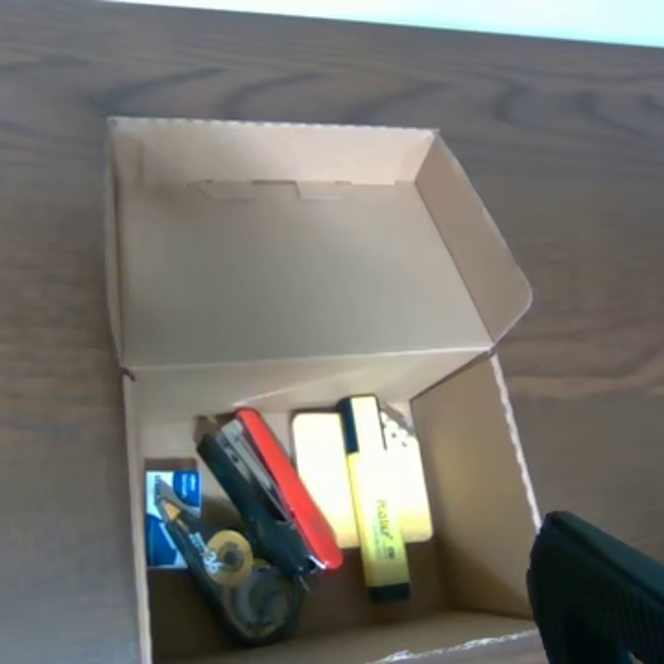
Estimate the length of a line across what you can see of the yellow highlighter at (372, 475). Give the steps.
True size ~ 11.3 cm
Edge pixels: (360, 397), (392, 600)
Apparent size = sqrt((392 - 360)**2 + (600 - 397)**2) = 206 px
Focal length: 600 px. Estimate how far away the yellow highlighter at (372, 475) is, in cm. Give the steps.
Depth = focal length * true size / apparent size = 600 * 11.3 / 206 = 32.9 cm
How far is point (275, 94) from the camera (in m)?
0.473
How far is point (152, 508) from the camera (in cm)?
32.7
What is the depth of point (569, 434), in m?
0.416
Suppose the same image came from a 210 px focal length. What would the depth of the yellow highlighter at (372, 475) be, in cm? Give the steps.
Depth = focal length * true size / apparent size = 210 * 11.3 / 206 = 11.5 cm
